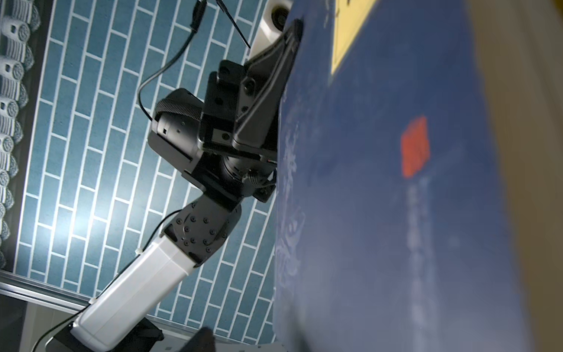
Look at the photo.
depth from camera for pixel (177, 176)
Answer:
About 65.1 cm.
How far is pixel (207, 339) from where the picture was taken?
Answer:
8.6 cm or so.
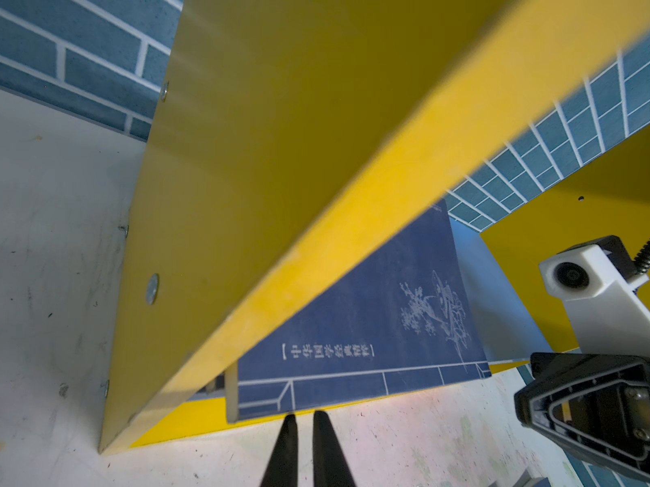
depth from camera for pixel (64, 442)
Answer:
About 14.5 cm.
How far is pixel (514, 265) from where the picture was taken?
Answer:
45.4 cm or so.
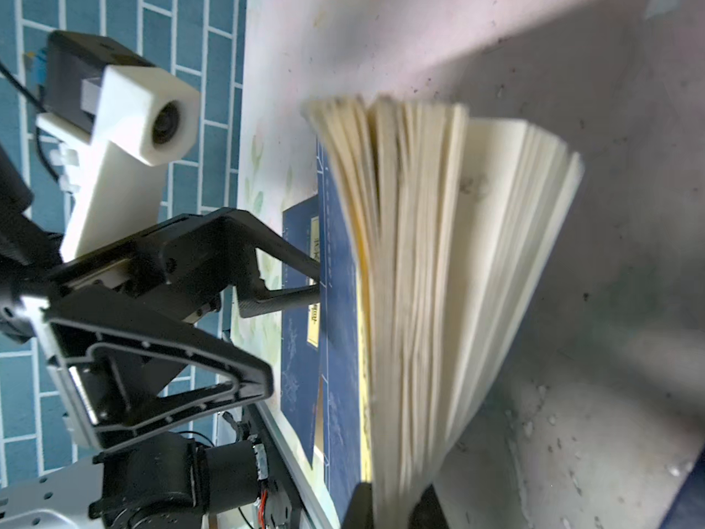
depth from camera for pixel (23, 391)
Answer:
About 58.1 cm.
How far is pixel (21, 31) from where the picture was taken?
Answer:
52.5 cm or so.
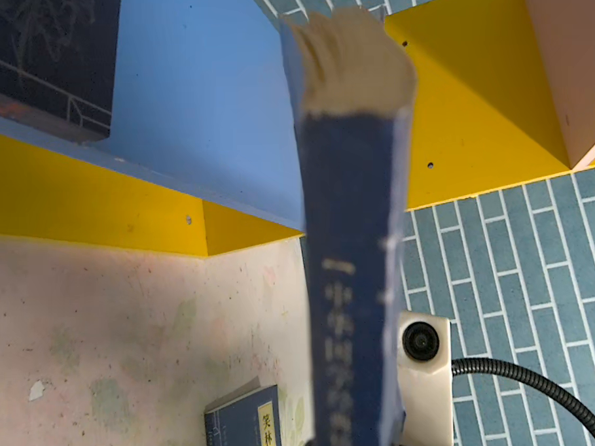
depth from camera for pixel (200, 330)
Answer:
About 49.3 cm.
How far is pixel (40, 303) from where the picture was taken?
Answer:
32.9 cm or so.
